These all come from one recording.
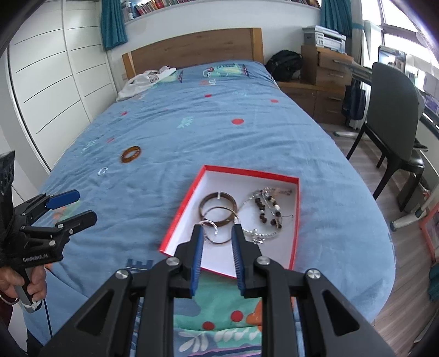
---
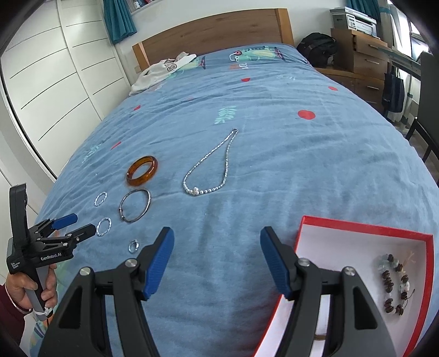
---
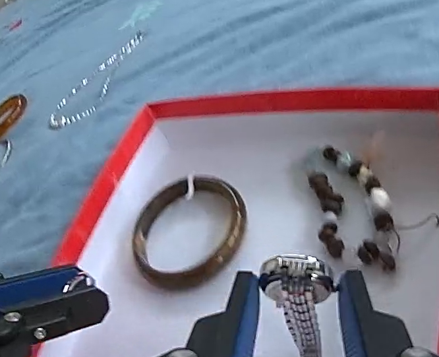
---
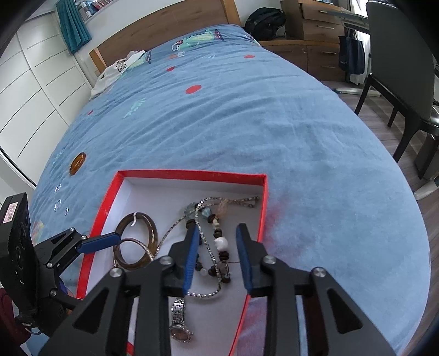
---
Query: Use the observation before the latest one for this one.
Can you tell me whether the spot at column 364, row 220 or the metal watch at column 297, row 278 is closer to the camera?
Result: The metal watch at column 297, row 278 is the nearer one.
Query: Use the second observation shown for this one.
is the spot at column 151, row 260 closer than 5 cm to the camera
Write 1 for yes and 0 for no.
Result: 0
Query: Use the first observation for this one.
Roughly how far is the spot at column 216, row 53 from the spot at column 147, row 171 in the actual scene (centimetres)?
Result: Estimated: 162.7 cm.
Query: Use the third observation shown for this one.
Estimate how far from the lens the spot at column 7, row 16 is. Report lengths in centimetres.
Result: Somewhere near 108.8 cm.
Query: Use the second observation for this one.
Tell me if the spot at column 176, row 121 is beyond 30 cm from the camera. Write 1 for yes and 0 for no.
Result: 1
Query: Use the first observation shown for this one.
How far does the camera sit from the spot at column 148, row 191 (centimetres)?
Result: 37.6 cm from the camera.
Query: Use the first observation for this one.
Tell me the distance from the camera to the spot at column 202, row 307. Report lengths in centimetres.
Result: The camera is 20.9 cm from the spot at column 202, row 307.
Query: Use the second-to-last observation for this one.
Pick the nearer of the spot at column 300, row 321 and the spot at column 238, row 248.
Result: The nearer one is the spot at column 300, row 321.
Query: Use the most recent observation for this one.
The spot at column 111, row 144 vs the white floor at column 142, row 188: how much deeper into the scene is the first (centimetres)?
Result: Depth difference is 11.5 cm.
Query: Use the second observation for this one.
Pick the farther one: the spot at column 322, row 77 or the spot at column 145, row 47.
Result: The spot at column 145, row 47 sits farther back.
